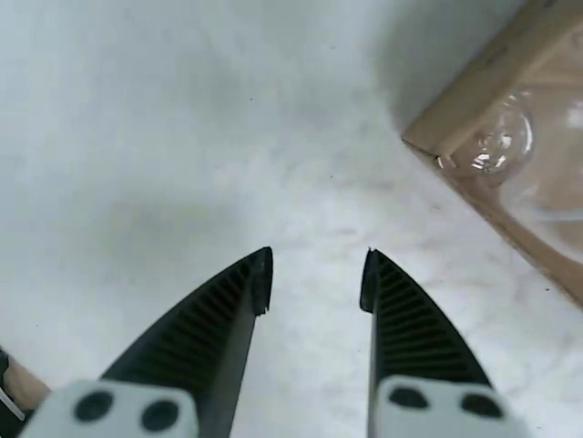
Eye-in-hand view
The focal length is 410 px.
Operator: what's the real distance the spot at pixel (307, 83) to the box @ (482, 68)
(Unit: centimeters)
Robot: 6.5 centimeters.
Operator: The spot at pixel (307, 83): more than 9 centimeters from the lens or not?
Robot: Yes.
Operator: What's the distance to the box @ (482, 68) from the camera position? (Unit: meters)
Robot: 0.144 meters.
